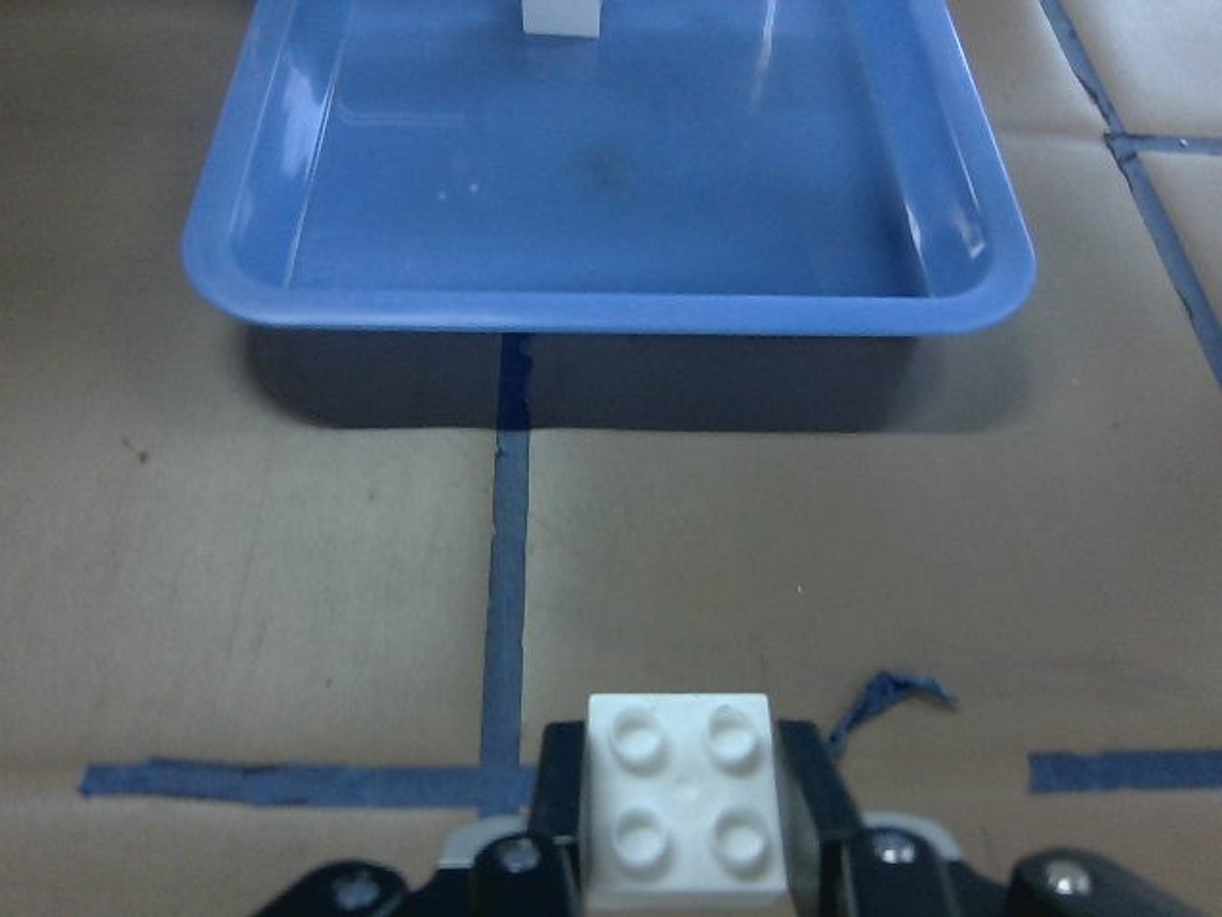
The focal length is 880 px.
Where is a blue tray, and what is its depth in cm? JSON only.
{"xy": [722, 167], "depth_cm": 33.9}
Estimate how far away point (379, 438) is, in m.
0.270
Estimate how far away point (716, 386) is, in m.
0.285
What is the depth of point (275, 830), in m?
0.212
